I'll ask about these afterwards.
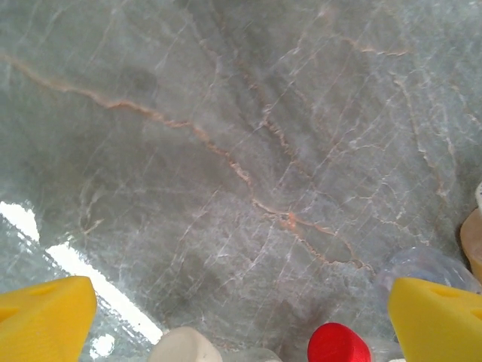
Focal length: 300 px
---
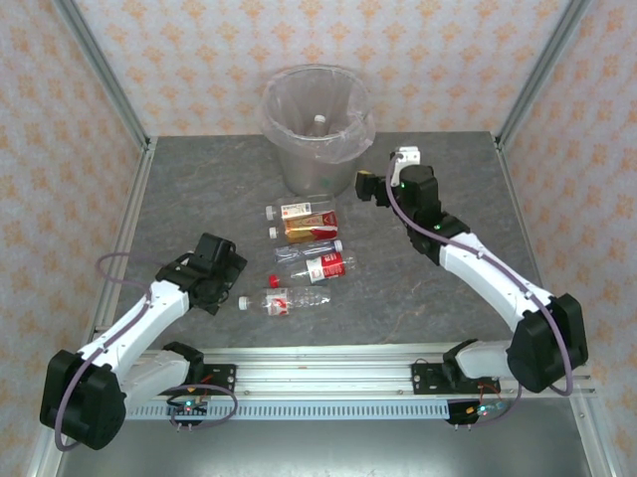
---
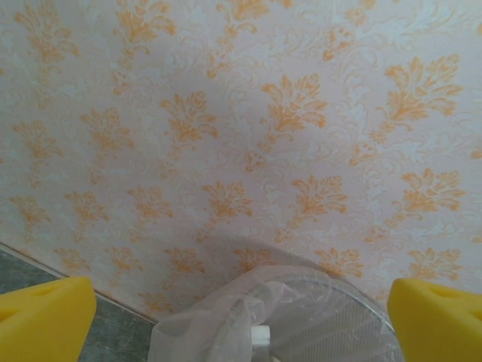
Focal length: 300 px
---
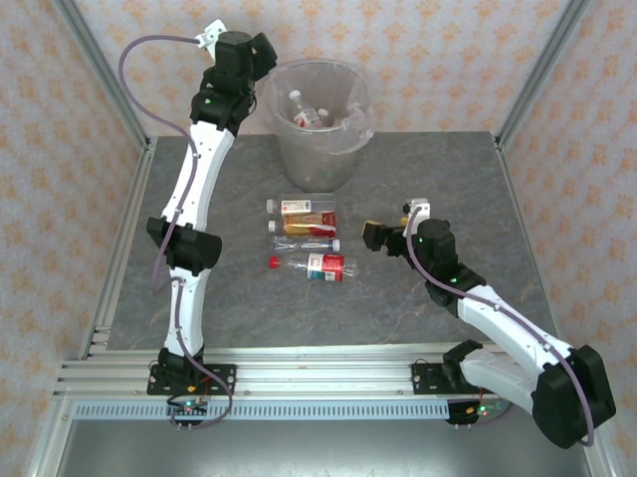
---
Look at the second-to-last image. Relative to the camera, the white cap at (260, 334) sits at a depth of 29 centimetres.
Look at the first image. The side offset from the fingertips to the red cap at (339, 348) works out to 5 centimetres to the right.
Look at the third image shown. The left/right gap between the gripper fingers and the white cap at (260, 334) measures 2 centimetres to the right.
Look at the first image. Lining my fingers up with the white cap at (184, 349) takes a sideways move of 2 centimetres to the left.
